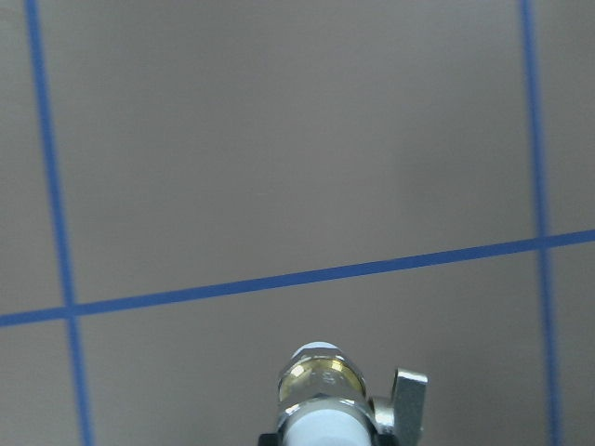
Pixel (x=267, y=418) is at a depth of 0.377 m.
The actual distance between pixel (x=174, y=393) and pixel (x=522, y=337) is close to 0.311 m.
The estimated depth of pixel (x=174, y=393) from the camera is 0.372 m.
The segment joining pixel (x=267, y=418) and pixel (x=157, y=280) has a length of 0.154 m.
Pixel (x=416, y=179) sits 0.372 m from the camera.
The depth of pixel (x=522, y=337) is 0.385 m.
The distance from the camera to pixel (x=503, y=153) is 0.375 m.
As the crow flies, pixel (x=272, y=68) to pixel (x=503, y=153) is 0.212 m.
